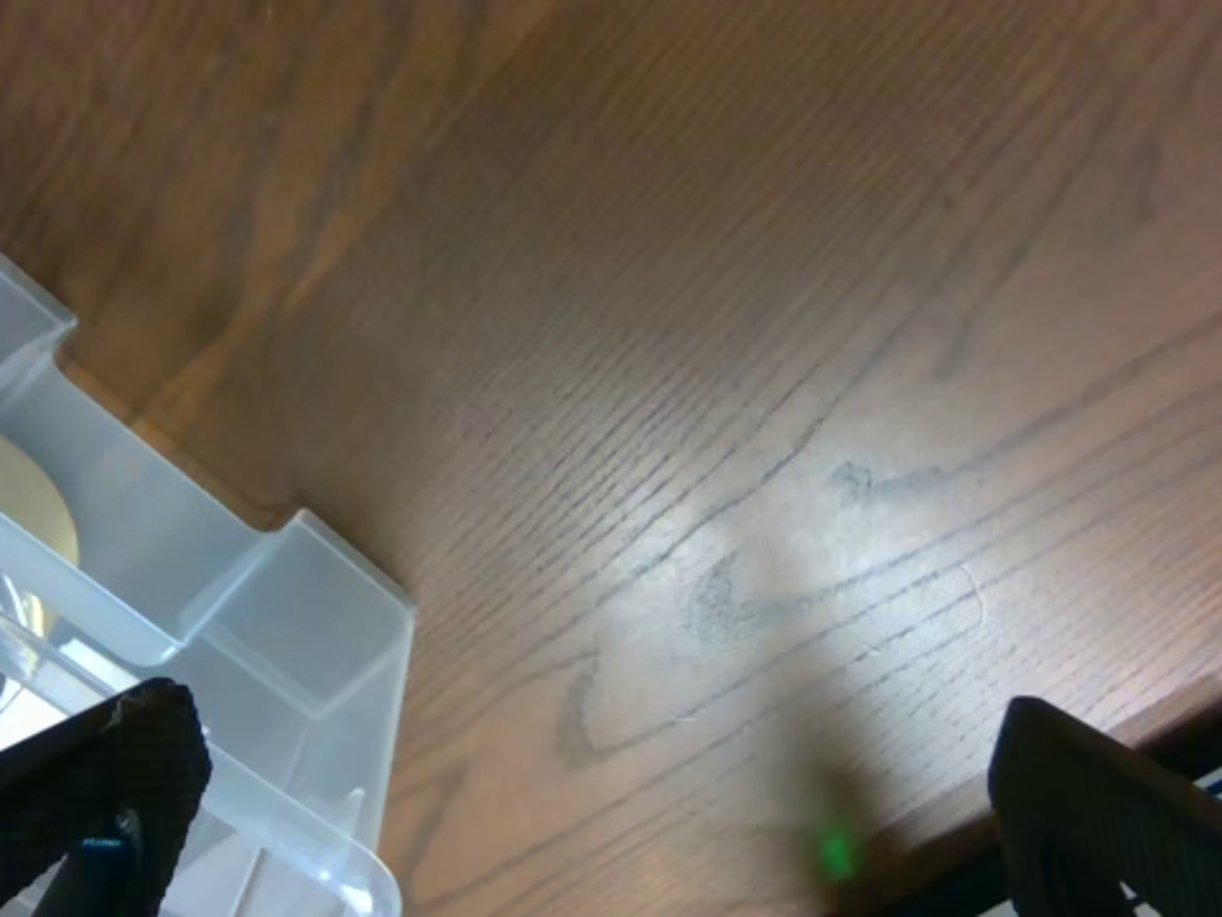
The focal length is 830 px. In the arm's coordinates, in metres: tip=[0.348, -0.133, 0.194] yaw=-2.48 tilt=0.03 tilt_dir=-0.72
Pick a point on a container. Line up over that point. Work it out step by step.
Container: at (255, 615)
Where the gripper would land: (593, 323)
Offset right in the image ~ -0.138 m
Offset up in the image ~ -0.124 m
Image right, in the arm's axes = (cos(yaw), sin(yaw)) = (cos(-2.48), sin(-2.48)) = (-0.789, -0.614)
Image up, in the arm's axes = (-sin(yaw), cos(yaw)) = (0.614, -0.789)
Move = offset right * image right + offset up * image up = -0.138 * (-0.789, -0.614) + (-0.124) * (0.614, -0.789) = (0.033, 0.183) m
Target = tip + move = (0.348, -0.133) + (0.033, 0.183) = (0.381, 0.050) m
Length of the move = sqrt(0.033**2 + 0.183**2) = 0.186 m
Lined up before moving (within 0.02 m)? 0.186 >= 0.02, so no
